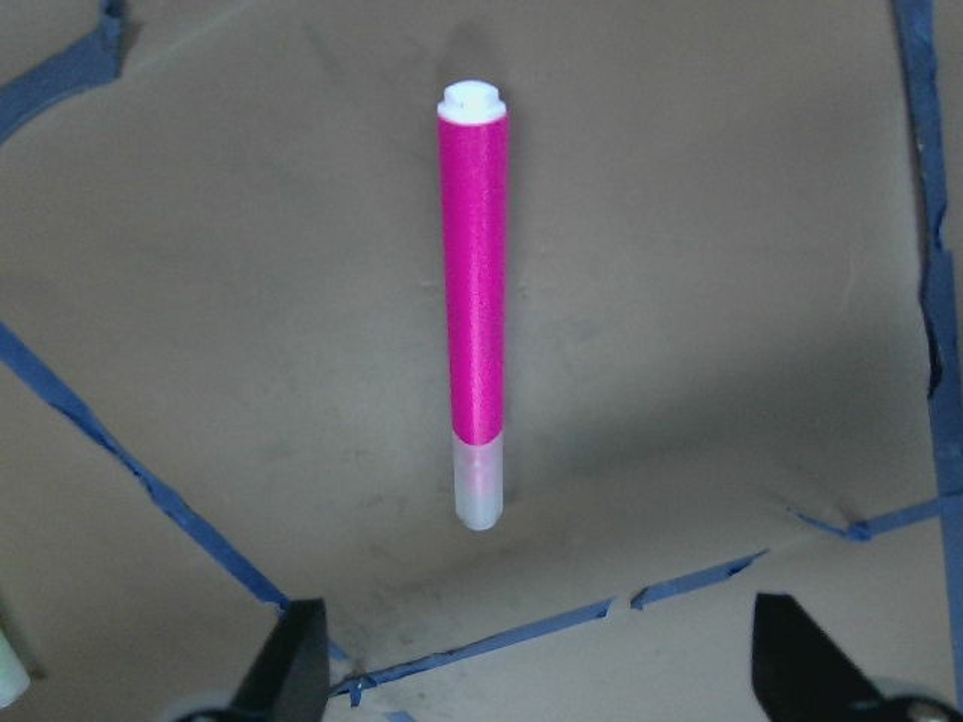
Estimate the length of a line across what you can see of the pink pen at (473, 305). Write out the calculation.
Physical size ~ 1.4 cm
Edges: (447, 305), (503, 305)
Size in pixels = 503 - 447 = 56 px
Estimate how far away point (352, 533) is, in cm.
24.0
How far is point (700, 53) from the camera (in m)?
0.154
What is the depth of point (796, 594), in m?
0.269
